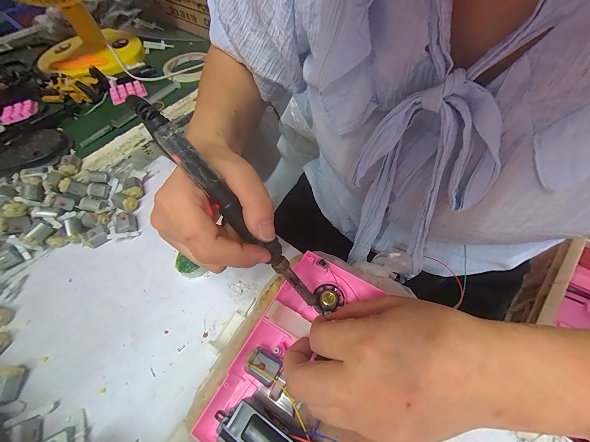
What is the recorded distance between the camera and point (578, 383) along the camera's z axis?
0.131 meters

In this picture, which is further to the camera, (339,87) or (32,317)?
(32,317)

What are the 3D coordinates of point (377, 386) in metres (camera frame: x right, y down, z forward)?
(0.044, 0.088, 0.137)

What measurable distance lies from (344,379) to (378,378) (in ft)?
0.062

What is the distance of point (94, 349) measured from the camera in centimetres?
25.4

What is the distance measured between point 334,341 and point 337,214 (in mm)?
211

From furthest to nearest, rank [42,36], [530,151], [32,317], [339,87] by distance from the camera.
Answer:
[42,36] → [32,317] → [339,87] → [530,151]

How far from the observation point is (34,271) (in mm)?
304

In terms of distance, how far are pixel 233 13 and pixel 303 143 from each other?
18.35 inches

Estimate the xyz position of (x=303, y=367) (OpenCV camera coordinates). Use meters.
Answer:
(0.006, 0.090, 0.160)

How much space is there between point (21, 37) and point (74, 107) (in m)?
0.383

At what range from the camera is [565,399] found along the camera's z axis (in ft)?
0.424

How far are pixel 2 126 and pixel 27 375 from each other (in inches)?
16.70

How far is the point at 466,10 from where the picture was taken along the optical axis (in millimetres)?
157

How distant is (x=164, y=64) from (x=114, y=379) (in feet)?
1.789

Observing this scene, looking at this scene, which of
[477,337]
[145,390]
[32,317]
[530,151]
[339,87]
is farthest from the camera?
[32,317]

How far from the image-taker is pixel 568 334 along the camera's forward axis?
14.3cm

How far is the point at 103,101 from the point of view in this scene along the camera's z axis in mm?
479

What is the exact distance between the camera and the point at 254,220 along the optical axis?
0.566 ft

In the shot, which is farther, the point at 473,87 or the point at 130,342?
the point at 130,342

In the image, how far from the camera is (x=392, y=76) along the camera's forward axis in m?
0.177

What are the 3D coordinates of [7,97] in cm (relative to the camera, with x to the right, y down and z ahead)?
(-50.7, -21.9, 46.9)

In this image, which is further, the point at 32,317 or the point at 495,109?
the point at 32,317
